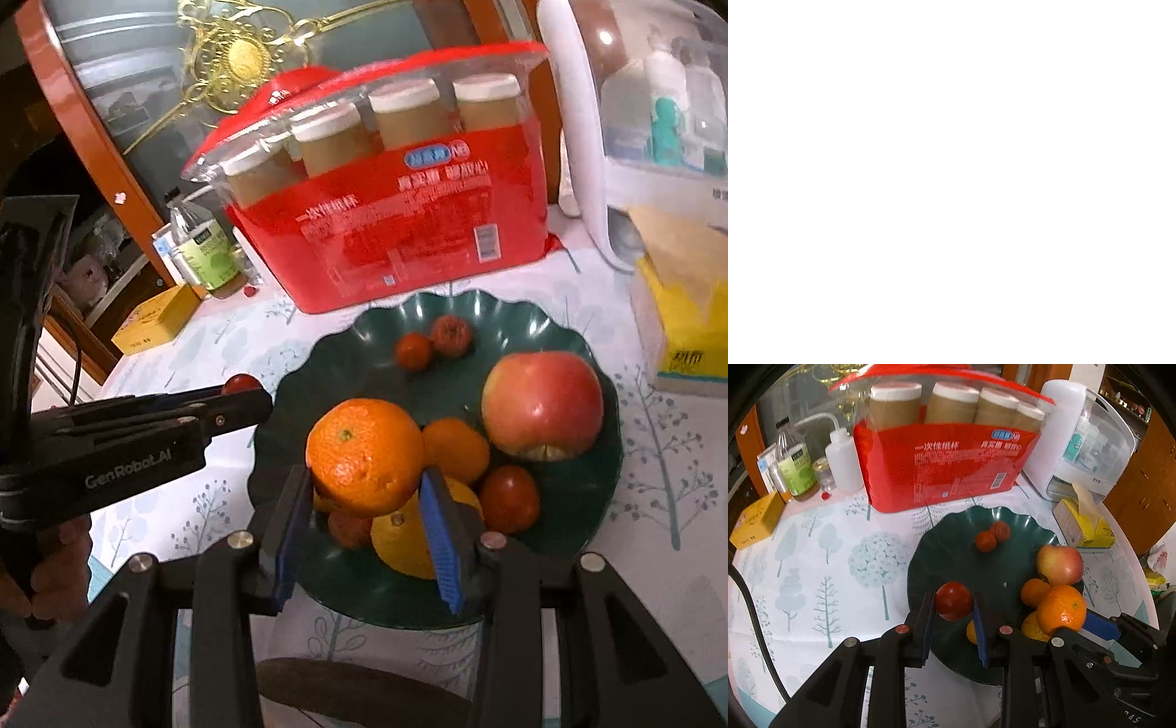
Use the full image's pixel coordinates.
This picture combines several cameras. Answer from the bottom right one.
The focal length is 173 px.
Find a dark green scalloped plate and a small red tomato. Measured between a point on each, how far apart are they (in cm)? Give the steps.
Dark green scalloped plate: at (952, 565), depth ≈ 21.5 cm
Small red tomato: at (953, 601), depth ≈ 11.0 cm
Difference across the image ≈ 1.6 cm
Depth difference = 21.5 − 11.0 = 10.5 cm
Straight-line distance = √(difference across the image² + depth difference²) = √(1.6² + 10.5²) = 10.6 cm
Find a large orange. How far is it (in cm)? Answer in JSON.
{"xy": [1061, 609], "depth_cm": 10.2}
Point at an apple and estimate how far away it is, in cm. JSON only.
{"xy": [1060, 564], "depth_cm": 17.5}
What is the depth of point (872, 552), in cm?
22.0
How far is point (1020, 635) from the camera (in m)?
0.07
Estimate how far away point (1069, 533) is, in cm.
26.4
